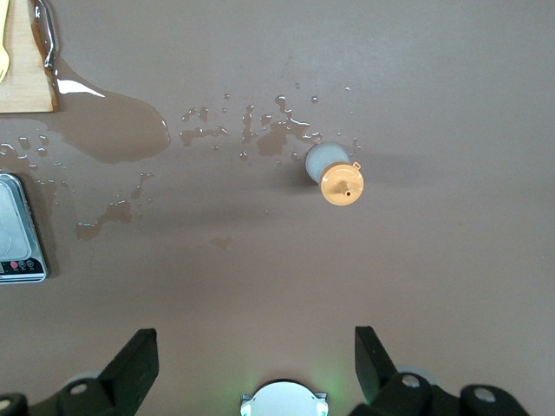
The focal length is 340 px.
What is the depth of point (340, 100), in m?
0.537
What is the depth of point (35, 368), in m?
0.708
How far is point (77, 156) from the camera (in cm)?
56.6
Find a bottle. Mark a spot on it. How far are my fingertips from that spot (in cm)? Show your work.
Where the fingertips would meet: pixel (257, 331), depth ~ 16.4 cm
Bottle: pixel (330, 169), depth ~ 41.1 cm
Ahead = object depth - fingertip depth = 41.1 - 16.4 = 24.7 cm
Right of the fingertips ~ 7.3 cm
Down from the fingertips ~ -10.9 cm
Distance = sqrt(ahead**2 + right**2 + down**2) = sqrt(24.7**2 + 7.3**2 + (-10.9)**2) = 28.0 cm
